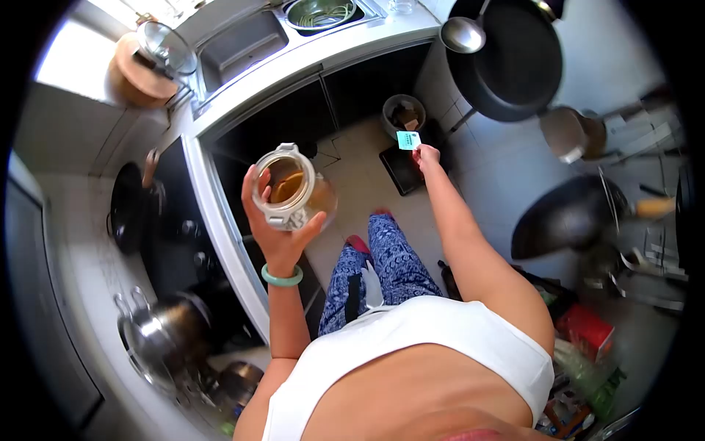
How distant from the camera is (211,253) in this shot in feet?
1.971

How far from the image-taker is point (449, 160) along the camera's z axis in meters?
1.089

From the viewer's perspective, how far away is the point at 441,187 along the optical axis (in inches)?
19.42

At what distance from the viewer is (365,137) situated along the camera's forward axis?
4.612ft

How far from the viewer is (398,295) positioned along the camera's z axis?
1.720ft

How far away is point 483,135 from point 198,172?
1070 millimetres

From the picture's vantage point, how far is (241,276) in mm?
636

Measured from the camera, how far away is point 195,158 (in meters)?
0.610

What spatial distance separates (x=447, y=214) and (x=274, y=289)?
1.200 feet

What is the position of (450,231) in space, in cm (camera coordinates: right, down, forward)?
(20.0, 2.6, 41.9)

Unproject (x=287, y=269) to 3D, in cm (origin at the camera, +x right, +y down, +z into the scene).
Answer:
(-9.4, 7.8, 32.6)

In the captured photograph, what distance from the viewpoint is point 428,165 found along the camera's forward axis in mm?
550

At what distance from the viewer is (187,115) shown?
619 mm

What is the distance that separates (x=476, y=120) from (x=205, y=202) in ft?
3.468

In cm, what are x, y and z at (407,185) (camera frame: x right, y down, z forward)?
(37.0, -20.5, 139.8)

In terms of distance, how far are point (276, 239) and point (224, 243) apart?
429 mm
